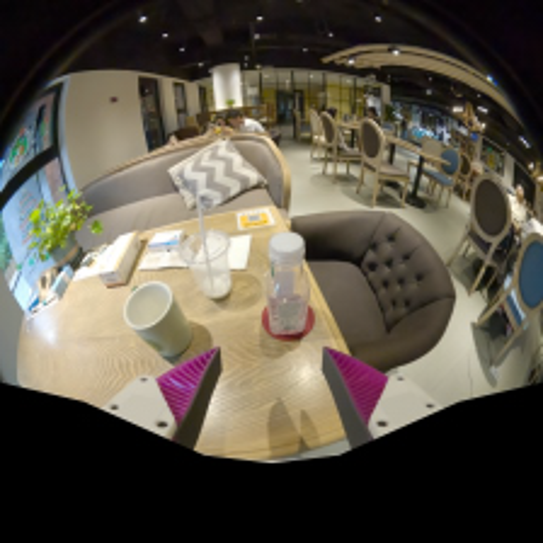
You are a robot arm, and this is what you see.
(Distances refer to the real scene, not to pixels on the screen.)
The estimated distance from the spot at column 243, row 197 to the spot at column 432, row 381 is 1525 millimetres.
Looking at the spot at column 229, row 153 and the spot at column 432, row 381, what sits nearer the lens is the spot at column 432, row 381.
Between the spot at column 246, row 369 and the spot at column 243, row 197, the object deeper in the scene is the spot at column 243, row 197.
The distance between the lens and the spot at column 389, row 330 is 588 millimetres.
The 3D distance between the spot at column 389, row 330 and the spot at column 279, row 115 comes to 6082 millimetres.
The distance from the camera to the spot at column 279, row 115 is 4684 millimetres.
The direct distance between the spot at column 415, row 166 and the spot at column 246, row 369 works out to 3533 millimetres.
